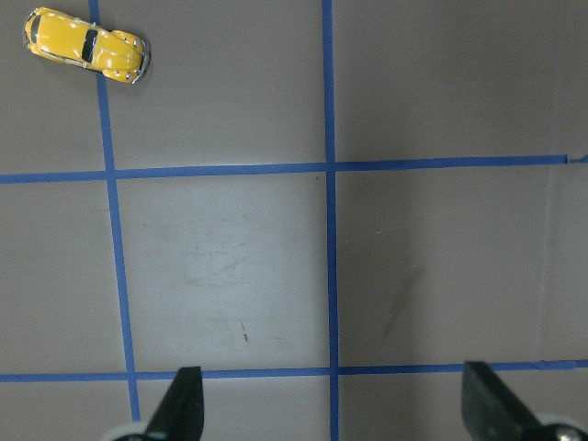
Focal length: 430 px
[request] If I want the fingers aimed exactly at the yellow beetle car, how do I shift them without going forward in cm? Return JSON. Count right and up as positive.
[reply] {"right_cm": -24.6, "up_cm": 20.8}
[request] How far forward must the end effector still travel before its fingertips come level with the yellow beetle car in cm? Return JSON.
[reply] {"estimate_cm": 27.6}
